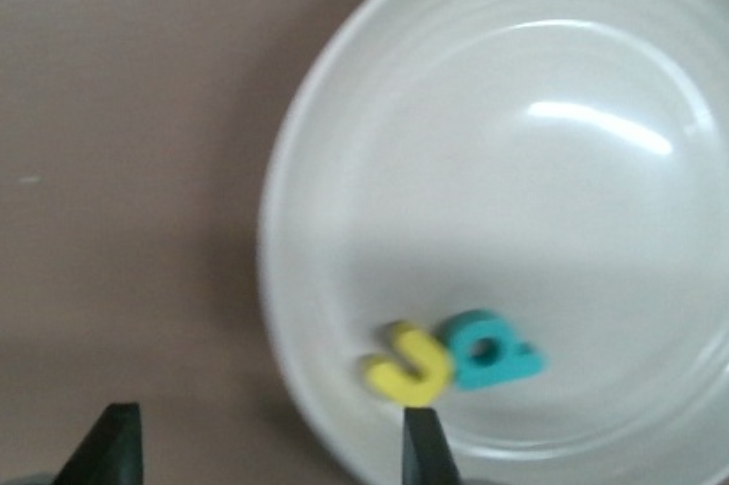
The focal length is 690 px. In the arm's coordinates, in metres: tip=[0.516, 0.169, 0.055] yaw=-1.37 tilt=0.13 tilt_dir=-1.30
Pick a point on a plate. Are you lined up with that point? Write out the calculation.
Plate: pixel (581, 48)
Where the gripper would land: (260, 351)
Gap right in the picture ≈ 0.106 m
Gap up in the picture ≈ 0.099 m
Picture right, in the arm's axes = (cos(yaw), sin(yaw)) = (cos(-1.37), sin(-1.37)) = (0.199, -0.980)
Picture up, in the arm's axes = (-sin(yaw), cos(yaw)) = (0.980, 0.199)
Move = gap right × picture right + gap up × picture up = 0.106 × (0.199, -0.980) + 0.099 × (0.980, 0.199) = (0.118, -0.084) m
New position = tip + move = (0.516, 0.169) + (0.118, -0.084) = (0.634, 0.085) m
Length of the move = √(0.118² + (-0.084)²) = 0.145 m
Lined up (within 0.02 m)? 0.145 ≥ 0.02, so no
